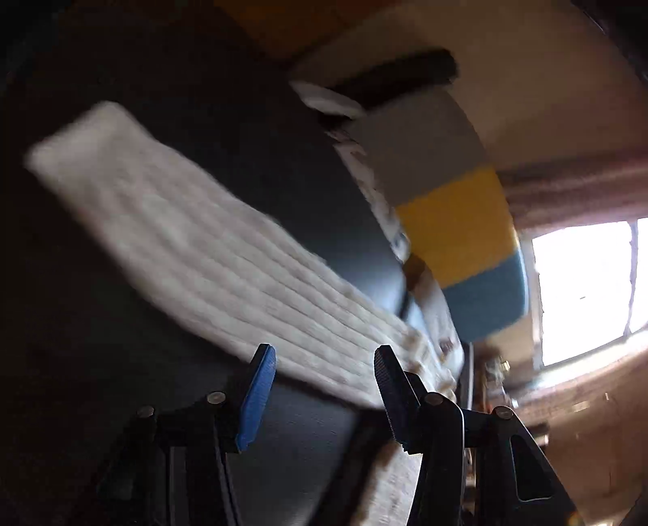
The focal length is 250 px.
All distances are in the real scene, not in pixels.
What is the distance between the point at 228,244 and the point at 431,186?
0.83 meters

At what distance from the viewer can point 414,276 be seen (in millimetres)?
918

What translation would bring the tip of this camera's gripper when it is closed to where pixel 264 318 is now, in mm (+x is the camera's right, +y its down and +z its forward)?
(-42, -9, 48)

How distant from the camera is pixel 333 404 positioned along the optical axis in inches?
8.45

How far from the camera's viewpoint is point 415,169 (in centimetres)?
77.5

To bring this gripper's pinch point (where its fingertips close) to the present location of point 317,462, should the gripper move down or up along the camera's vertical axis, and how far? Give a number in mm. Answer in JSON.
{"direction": "down", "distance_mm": 121}

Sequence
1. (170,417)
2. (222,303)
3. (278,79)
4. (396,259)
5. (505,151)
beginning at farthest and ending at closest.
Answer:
(505,151) → (396,259) → (278,79) → (222,303) → (170,417)

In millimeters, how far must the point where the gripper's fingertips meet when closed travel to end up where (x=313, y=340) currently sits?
78

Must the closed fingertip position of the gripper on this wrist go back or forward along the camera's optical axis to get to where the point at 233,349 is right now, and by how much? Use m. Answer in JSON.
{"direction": "forward", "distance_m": 0.023}

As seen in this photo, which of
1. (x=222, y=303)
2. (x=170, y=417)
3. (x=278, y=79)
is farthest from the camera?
(x=278, y=79)

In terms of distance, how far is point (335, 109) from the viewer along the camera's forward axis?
1.873ft

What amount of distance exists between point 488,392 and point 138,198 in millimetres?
1719

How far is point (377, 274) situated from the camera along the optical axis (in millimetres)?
372

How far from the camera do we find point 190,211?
15.1 centimetres

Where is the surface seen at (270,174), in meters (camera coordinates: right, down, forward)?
(-0.055, -0.113, 0.238)

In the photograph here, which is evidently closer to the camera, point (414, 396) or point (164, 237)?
point (414, 396)

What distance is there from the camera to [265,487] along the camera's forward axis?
0.432ft

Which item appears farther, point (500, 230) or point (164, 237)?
point (500, 230)

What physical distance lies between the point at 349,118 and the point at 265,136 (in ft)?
2.15

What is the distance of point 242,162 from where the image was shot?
0.21m

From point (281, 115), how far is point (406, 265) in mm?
767

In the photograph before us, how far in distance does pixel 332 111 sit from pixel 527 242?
117.1 centimetres

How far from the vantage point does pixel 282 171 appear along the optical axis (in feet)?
0.84

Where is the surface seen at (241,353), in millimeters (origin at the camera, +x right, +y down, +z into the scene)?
(-55, 47, 157)

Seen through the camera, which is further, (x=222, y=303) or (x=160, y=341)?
(x=222, y=303)

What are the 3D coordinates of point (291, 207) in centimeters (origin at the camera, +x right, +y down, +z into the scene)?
(-3.2, -7.9, 25.1)

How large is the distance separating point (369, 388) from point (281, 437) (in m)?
0.12
